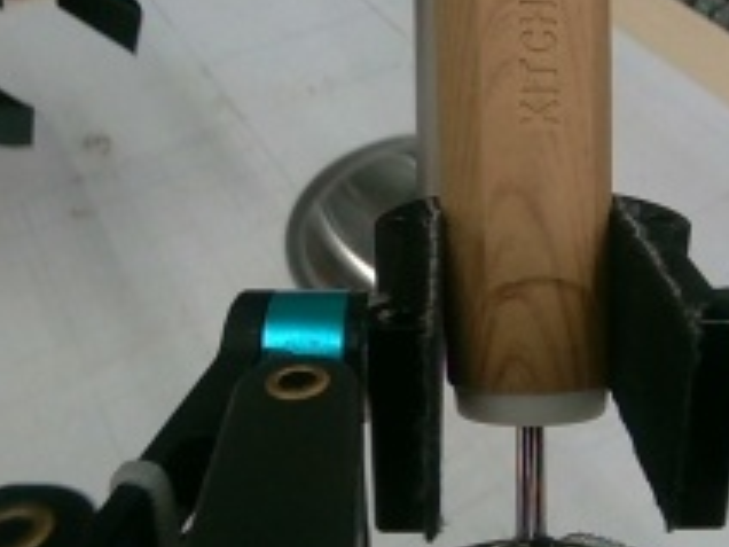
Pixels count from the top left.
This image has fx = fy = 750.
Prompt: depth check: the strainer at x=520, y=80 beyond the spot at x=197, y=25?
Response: Nope

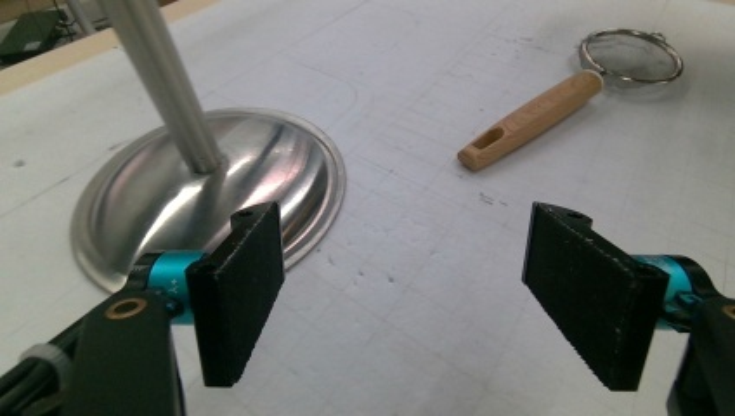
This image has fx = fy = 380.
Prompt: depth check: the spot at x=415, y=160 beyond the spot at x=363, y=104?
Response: Nope

